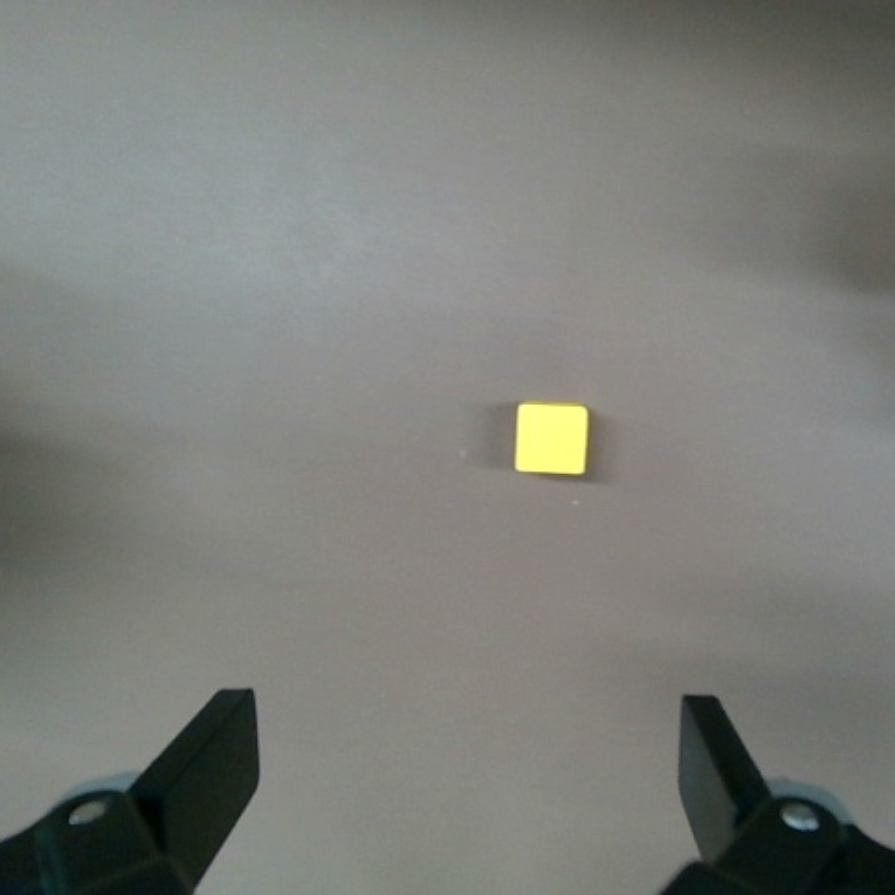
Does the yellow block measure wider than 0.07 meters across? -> No.
